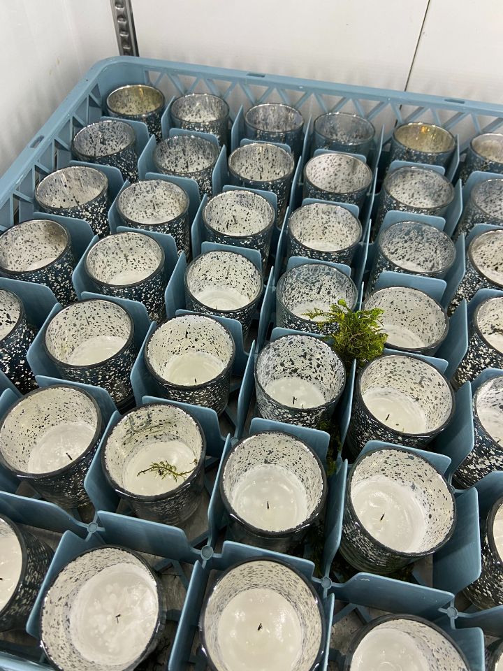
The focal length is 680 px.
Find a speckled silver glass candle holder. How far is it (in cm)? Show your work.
Pixel: (161, 451)
Opposite edges: (143, 406), (172, 523)
Apparent size = sqrt((172 - 143)^2 + (523 - 406)^2) = 121 px
True size ≈ 7.3 cm
Distance = focal length * true size / apparent size = 680 * 7.3 / 121 = 41.0 cm
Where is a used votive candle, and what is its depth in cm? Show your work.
Pixel: (394, 510)
Opposite edges: (369, 570), (418, 456)
Apparent size = sqrt((418 - 369)^2 + (570 - 456)^2) = 124 px
True size ≈ 7.3 cm
Distance = focal length * true size / apparent size = 680 * 7.3 / 124 = 40.0 cm
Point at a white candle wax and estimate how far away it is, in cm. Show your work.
Pixel: (114, 615)
Opposite edges: (95, 662), (134, 566)
Apparent size = sqrt((134 - 95)^2 + (662 - 566)^2) = 104 px
True size ≈ 5.6 cm
Distance = focal length * true size / apparent size = 680 * 5.6 / 104 = 36.6 cm
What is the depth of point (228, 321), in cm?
44.0
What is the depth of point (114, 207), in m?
0.51
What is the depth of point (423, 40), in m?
0.56
